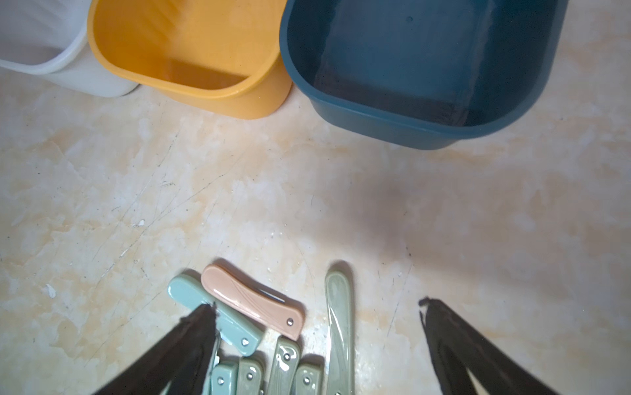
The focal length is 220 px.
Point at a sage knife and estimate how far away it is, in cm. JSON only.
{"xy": [338, 325], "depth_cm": 18.7}
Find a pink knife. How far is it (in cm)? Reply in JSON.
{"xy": [252, 301], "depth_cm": 19.3}
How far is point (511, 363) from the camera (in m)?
0.063
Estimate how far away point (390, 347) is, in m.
0.180
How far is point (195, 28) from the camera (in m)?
0.241
